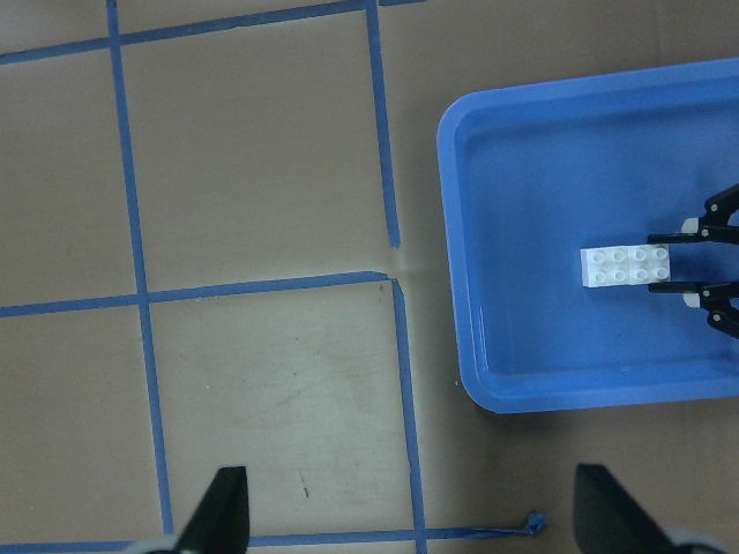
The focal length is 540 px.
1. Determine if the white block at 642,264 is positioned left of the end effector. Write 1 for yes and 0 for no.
0
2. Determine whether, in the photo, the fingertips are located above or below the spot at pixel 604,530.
The fingertips appear above the spot at pixel 604,530 in the photo.
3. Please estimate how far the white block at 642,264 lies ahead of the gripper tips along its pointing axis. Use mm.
About 281 millimetres, forward only.
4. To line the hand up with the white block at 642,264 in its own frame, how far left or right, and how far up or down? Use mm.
Go 204 millimetres right and 38 millimetres up.
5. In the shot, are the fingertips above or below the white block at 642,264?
In the shot, the fingertips are below the white block at 642,264.
